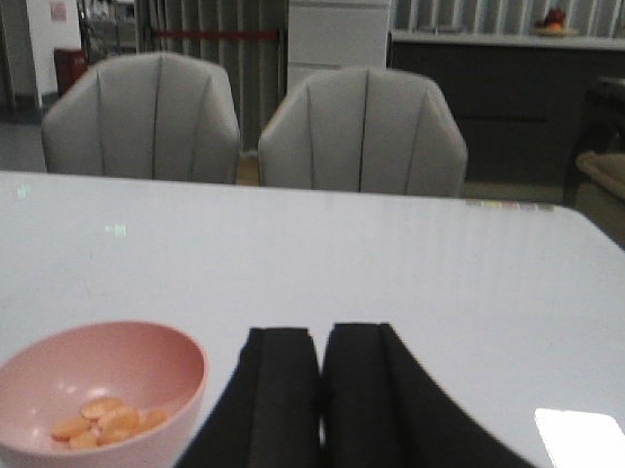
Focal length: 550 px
Question: Please report the distance between the lens and point (x=274, y=240).
[A] 351 mm
[B] 720 mm
[C] 171 mm
Answer: B

Question: Which is the more distant of point (x=429, y=441) and point (x=553, y=401)?
[A] point (x=429, y=441)
[B] point (x=553, y=401)
Answer: B

Question: Give me the depth of point (x=225, y=285).
[A] 598 mm
[B] 842 mm
Answer: A

Question: Determine whether point (x=192, y=119) is positioned farther from the camera than point (x=525, y=441).
[A] Yes
[B] No
Answer: A

